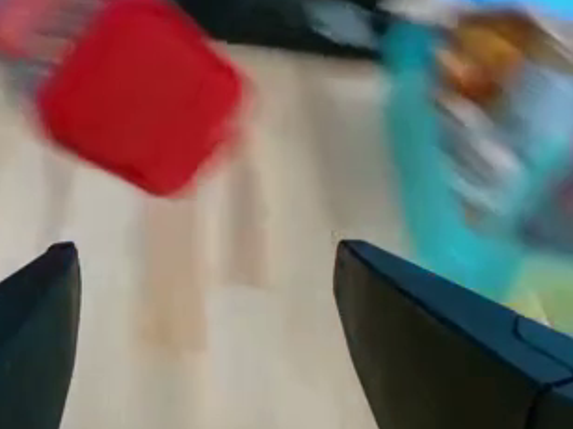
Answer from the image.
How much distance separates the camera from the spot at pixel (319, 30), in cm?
Approximately 58.6 cm.
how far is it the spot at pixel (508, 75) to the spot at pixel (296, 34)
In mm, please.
Approximately 187 mm.
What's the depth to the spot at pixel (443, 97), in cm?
Approximately 51.1 cm.
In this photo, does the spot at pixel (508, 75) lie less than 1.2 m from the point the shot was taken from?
Yes.
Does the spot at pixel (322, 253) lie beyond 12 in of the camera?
Yes.
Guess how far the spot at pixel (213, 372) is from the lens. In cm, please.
Approximately 33.1 cm.
